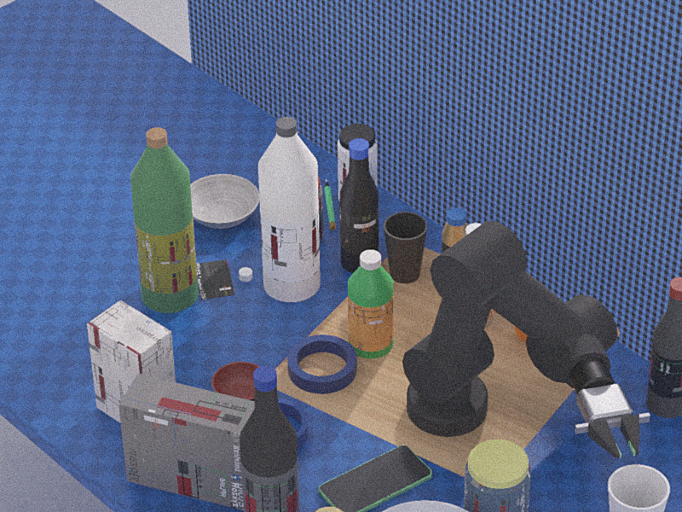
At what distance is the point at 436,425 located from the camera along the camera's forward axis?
309.4cm

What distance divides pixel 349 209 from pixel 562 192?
0.535 metres

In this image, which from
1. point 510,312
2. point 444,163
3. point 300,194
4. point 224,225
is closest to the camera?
point 510,312

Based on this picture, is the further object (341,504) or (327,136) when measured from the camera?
(327,136)

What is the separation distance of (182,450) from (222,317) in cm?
38.5

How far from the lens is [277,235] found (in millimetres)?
3253

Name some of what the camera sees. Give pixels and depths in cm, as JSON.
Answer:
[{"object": "bottle", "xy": [358, 208], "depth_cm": 329.8}, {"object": "bowl", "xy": [223, 200], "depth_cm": 351.8}]

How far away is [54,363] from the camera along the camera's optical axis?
3.236 meters

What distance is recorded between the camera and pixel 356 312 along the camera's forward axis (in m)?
3.186

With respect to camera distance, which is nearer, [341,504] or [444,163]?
[341,504]

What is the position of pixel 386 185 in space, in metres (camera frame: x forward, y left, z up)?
(4.088, -0.086, 0.133)

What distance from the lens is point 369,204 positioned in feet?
10.821

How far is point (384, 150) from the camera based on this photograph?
4040 mm

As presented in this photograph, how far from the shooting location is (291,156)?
10.420 feet

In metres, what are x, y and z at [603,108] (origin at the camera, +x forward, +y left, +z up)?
(3.513, -0.425, 0.238)

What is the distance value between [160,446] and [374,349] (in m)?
0.405

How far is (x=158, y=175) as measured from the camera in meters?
3.162

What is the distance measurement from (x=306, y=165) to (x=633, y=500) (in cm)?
69.0
